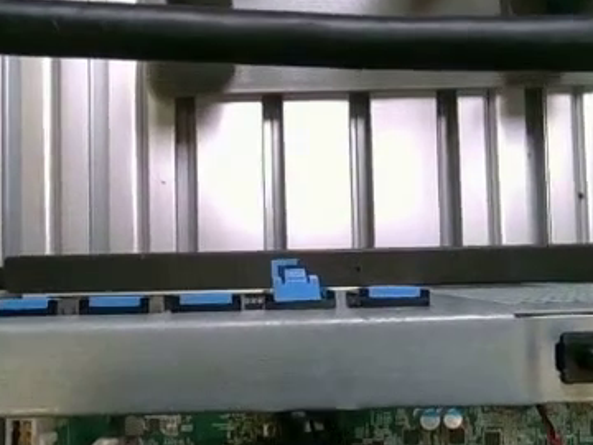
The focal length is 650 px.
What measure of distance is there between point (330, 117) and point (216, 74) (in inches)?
2.14

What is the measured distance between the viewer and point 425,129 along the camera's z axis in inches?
11.76

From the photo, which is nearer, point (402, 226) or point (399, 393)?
point (399, 393)

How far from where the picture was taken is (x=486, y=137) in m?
0.300

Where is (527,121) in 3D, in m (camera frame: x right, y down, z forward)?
(0.105, -0.046, 0.302)

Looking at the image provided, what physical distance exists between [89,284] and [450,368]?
7.48 inches

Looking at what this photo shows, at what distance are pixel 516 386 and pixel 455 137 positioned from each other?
196 mm

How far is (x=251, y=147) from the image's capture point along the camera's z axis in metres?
0.292

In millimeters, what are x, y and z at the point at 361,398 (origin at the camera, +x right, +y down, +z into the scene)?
(12, 32, 117)

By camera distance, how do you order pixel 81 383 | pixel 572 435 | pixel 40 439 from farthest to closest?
pixel 572 435, pixel 40 439, pixel 81 383

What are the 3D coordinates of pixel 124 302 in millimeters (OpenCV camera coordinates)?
(-37, 17, 137)

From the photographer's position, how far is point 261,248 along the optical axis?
0.945 feet

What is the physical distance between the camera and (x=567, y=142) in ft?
0.993

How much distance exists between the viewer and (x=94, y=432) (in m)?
0.260

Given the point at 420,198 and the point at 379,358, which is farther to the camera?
the point at 420,198

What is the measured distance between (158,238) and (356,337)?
0.183 metres

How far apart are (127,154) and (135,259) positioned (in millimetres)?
50

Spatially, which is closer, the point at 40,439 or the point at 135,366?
the point at 135,366

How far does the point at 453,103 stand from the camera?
11.83 inches

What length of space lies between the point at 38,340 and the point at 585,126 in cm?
26.8

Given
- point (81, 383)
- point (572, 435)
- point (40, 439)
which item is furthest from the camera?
point (572, 435)

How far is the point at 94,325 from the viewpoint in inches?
4.55

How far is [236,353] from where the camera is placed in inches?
4.55
